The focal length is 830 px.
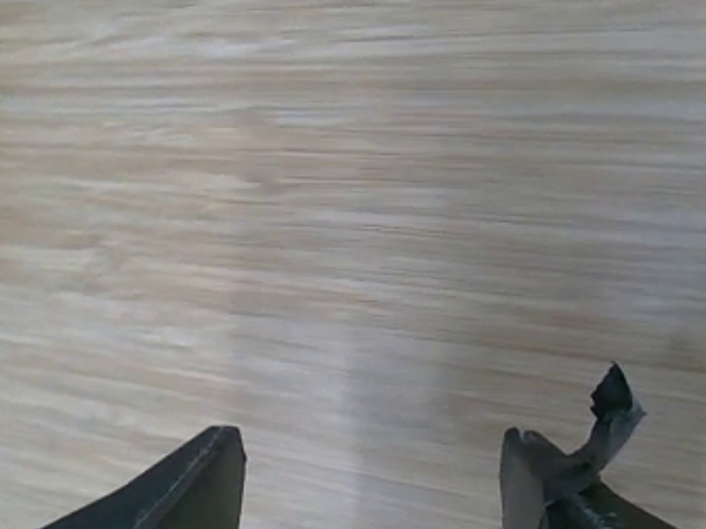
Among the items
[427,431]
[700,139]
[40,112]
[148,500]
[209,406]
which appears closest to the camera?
[148,500]

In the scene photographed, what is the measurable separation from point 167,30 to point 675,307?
13.9 centimetres

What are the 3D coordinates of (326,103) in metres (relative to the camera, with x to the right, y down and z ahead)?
(-0.006, -0.036, 0.193)

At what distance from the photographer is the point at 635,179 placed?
16.2 cm

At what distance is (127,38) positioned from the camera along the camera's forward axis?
0.22 metres

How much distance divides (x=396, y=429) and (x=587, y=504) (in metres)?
0.09

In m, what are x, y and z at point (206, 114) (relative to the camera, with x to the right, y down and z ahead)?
(-0.035, -0.036, 0.207)

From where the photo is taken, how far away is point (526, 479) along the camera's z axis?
12.5cm

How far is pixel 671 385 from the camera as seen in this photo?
6.20 inches

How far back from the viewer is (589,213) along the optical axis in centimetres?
16.6

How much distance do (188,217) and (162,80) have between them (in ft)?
0.11

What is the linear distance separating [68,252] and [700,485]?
0.17 metres

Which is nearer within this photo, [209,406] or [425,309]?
[425,309]

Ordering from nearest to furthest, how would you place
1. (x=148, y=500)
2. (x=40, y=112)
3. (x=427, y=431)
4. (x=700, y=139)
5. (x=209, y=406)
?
1. (x=148, y=500)
2. (x=700, y=139)
3. (x=427, y=431)
4. (x=209, y=406)
5. (x=40, y=112)

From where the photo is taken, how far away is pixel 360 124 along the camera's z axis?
189 mm

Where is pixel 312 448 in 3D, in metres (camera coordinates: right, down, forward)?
(-0.010, 0.044, 0.193)

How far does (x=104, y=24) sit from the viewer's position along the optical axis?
8.73 inches

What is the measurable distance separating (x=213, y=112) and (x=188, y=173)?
0.053 feet

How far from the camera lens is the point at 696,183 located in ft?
0.52

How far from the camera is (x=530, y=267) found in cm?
17.1

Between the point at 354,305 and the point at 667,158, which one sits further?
the point at 354,305

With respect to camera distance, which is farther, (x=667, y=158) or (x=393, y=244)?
(x=393, y=244)

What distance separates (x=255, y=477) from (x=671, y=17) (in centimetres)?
13.7
